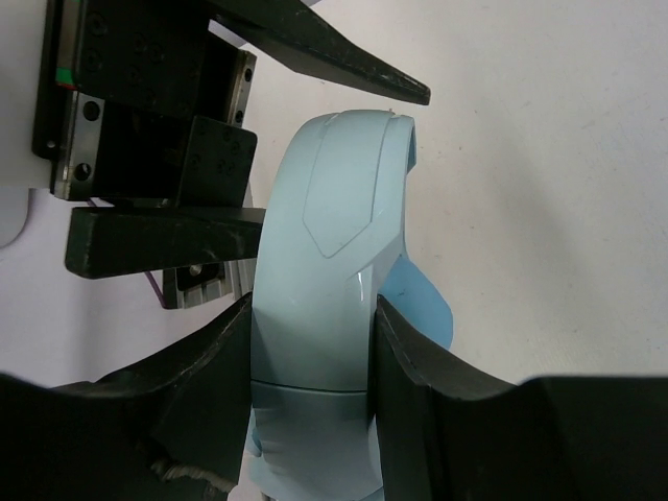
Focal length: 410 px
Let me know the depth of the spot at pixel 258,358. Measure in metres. Roughly 0.124 metres.
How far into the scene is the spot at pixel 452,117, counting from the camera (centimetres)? 46.4 centimetres or so.
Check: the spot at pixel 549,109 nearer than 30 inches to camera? Yes.
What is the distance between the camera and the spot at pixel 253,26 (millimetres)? 142 millimetres from the camera.
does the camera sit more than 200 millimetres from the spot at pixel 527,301 Yes.
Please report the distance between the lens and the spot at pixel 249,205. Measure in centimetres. Its depth is about 54.3 centimetres.
